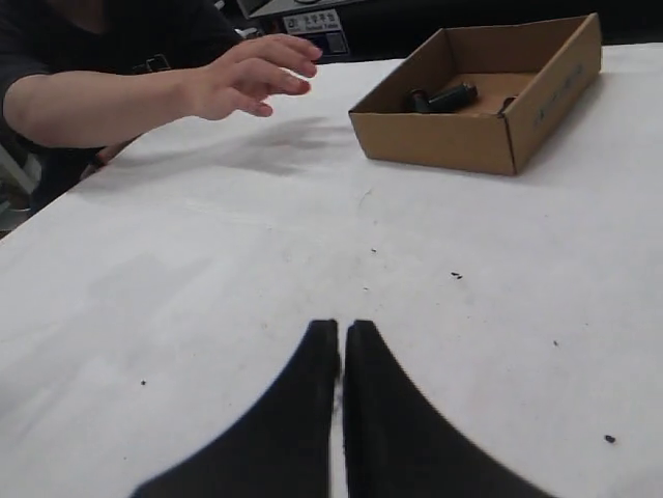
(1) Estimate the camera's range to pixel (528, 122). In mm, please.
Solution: Somewhere near 371 mm.
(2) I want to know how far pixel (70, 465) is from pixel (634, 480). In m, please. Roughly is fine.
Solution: They're about 0.32 m apart.
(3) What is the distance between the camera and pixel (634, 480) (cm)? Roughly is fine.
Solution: It's 21 cm away.
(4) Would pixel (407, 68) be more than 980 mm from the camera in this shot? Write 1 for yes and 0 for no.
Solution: 0
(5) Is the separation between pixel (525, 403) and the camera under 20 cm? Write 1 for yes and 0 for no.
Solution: 0
